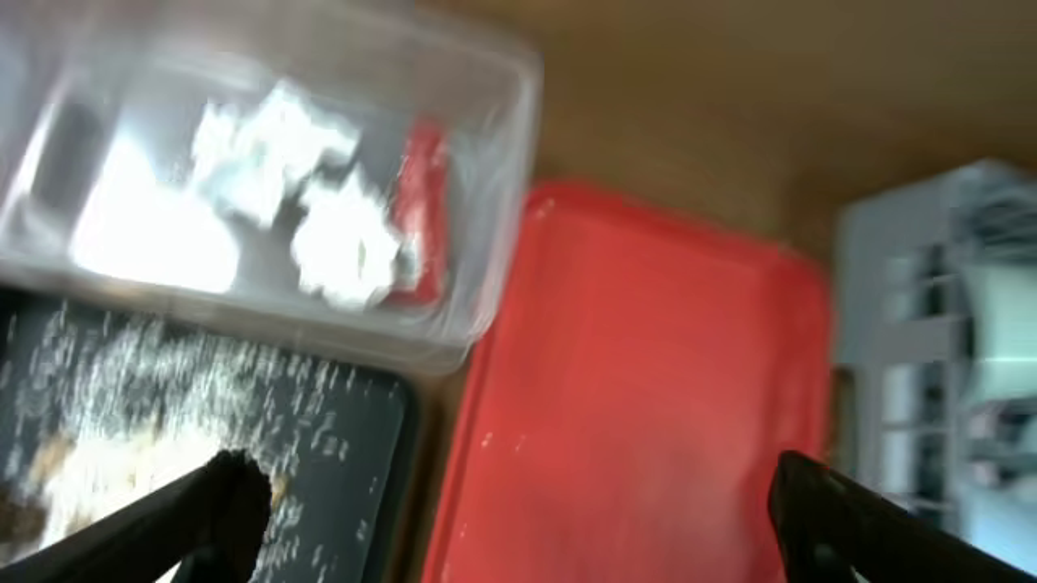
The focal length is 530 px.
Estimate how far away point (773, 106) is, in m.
0.512
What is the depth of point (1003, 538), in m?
0.466
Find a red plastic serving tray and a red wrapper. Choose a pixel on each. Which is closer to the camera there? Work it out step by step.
Red plastic serving tray: pixel (650, 379), depth ≈ 41.9 cm
Red wrapper: pixel (418, 201), depth ≈ 38.0 cm
Depths: 38.0 < 41.9
Closer to the camera: red wrapper
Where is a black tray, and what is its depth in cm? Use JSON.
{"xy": [67, 340], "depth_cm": 32.4}
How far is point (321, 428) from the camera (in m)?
0.352
